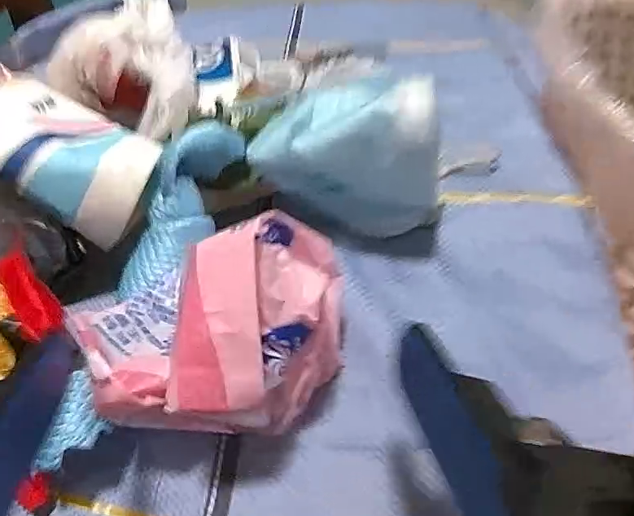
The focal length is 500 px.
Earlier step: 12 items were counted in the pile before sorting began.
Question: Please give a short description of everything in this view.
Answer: A pile of crumpled packets, bags and wrappers in pink, light blue, white and red lies on a blue surface with dark and yellow lines. Dark gripper fingers reach in at the lower left and lower right. The picture is somewhat blurry, and there is a beige, textured object along the right edge.

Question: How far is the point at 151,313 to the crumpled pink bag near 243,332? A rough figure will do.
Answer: 39 millimetres

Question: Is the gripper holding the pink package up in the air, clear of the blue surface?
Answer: No, the pink package is resting among the other items on the blue surface.

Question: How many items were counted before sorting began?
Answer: 12 items

